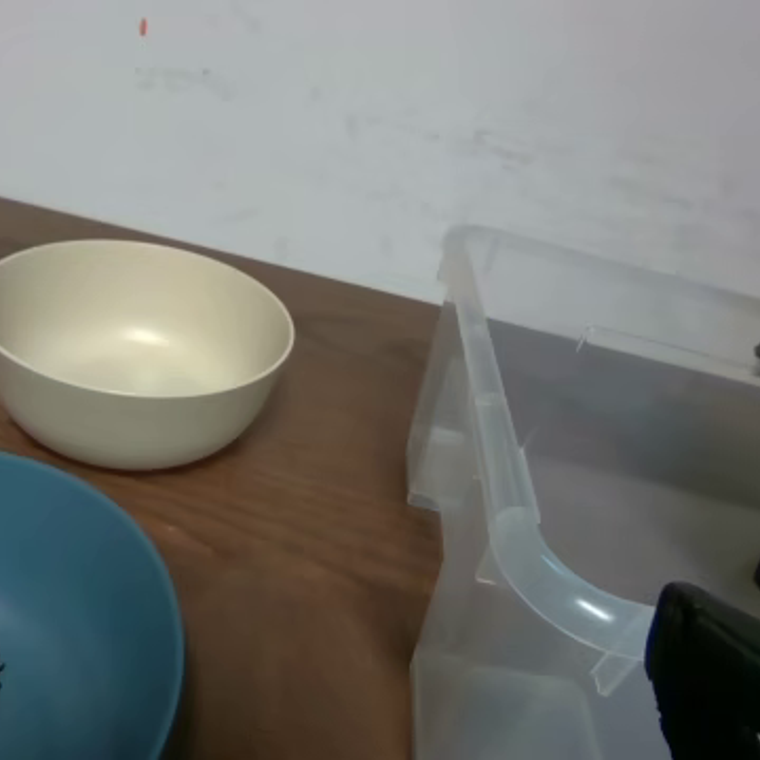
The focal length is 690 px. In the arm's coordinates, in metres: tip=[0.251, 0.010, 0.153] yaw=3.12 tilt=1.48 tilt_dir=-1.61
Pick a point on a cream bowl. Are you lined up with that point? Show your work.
Cream bowl: pixel (138, 336)
Going straight down, the gripper lands: below the image
Error right in the image ≈ -0.075 m
Error up in the image ≈ 0.324 m
Image right, in the arm's axes = (cos(yaw), sin(yaw)) = (cos(3.12), sin(3.12)) = (-1.000, 0.022)
Image up, in the arm's axes = (-sin(yaw), cos(yaw)) = (-0.022, -1.000)
Move = error right · image right + error up · image up = -0.075 · (-1.000, 0.022) + 0.324 · (-0.022, -1.000) = (0.068, -0.326) m
Target = tip + move = (0.251, 0.010) + (0.068, -0.326) = (0.319, -0.316) m
Length of the move = √(0.068² + (-0.326)²) = 0.333 m
Lined up (within 0.02 m)? 0.333 ≥ 0.02, so no
